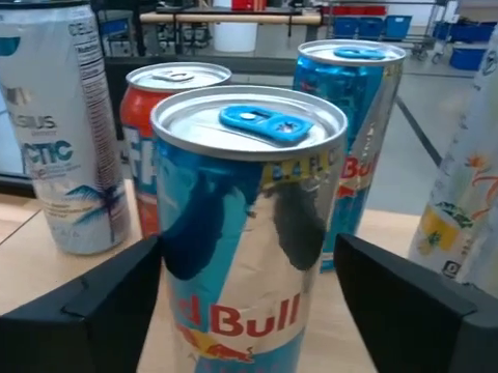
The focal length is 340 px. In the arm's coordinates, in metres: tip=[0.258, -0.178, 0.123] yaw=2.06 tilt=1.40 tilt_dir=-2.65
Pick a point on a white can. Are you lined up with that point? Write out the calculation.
White can: at (47, 123)
Where the gripper would land if lowered vertically: (253, 244)
Gap right in the picture ≈ -0.104 m
Gap up in the picture ≈ 0.090 m
Picture right, in the arm's axes = (cos(yaw), sin(yaw)) = (cos(2.06), sin(2.06)) = (-0.470, 0.883)
Picture up, in the arm's axes = (-sin(yaw), cos(yaw)) = (-0.883, -0.470)
Move = gap right · picture right + gap up · picture up = -0.104 · (-0.470, 0.883) + 0.090 · (-0.883, -0.470) = (-0.031, -0.134) m
New position = tip + move = (0.258, -0.178) + (-0.031, -0.134) = (0.227, -0.312) m
Distance to move = √((-0.031)² + (-0.134)²) = 0.138 m
Lined up (within 0.02 m)? 0.138 ≥ 0.02, so no
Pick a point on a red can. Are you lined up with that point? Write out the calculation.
Red can: at (140, 104)
Where the gripper would land if lowered vertically: (253, 244)
Gap right in the picture ≈ -0.049 m
Gap up in the picture ≈ 0.079 m
Picture right, in the arm's axes = (cos(yaw), sin(yaw)) = (cos(2.06), sin(2.06)) = (-0.470, 0.883)
Picture up, in the arm's axes = (-sin(yaw), cos(yaw)) = (-0.883, -0.470)
Move = gap right · picture right + gap up · picture up = -0.049 · (-0.470, 0.883) + 0.079 · (-0.883, -0.470) = (-0.047, -0.080) m
New position = tip + move = (0.258, -0.178) + (-0.047, -0.080) = (0.211, -0.258) m
Distance to move = √((-0.047)² + (-0.080)²) = 0.093 m
Lined up (within 0.02 m)? 0.093 ≥ 0.02, so no
